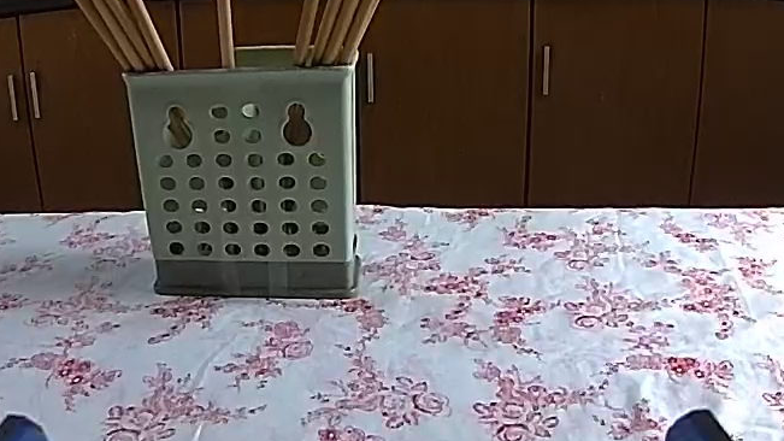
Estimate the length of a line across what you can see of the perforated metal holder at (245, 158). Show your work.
True span ≈ 12.9 cm
Edges: (140, 177), (354, 170)
Span in pixels = √((354 - 140)² + (177 - 170)²) = 214 px
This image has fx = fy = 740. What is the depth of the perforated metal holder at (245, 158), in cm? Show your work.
Depth = focal length · true span / span in pixels = 740 · 12.9 / 214 = 44.6 cm
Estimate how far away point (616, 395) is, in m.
0.35
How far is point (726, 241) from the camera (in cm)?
52.1
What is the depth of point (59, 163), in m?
1.62
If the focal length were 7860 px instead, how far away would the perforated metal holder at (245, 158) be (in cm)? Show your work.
Depth = focal length · true span / span in pixels = 7860 · 12.9 / 214 = 473.8 cm
